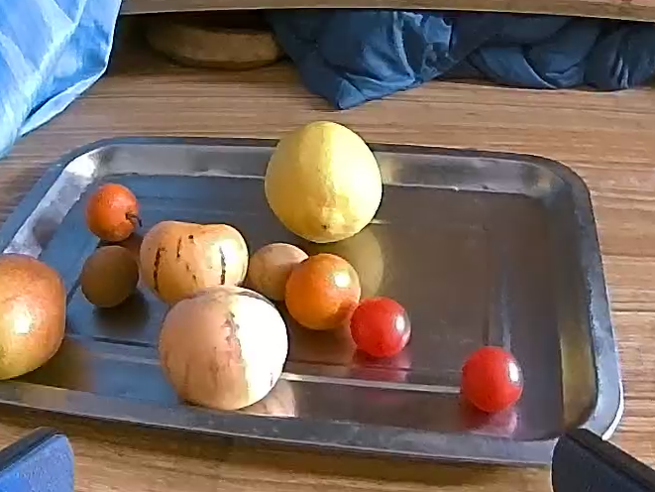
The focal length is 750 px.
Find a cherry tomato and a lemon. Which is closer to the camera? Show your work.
Cherry tomato: pixel (493, 381), depth ~ 27.6 cm
Lemon: pixel (323, 176), depth ~ 34.5 cm
Comparison: 27.6 < 34.5
Answer: cherry tomato
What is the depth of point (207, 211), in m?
0.40
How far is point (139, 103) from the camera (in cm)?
51.4
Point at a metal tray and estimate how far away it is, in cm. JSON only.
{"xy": [483, 242], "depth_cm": 36.6}
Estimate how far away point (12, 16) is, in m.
0.45
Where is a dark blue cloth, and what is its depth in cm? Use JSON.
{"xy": [362, 55], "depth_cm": 48.4}
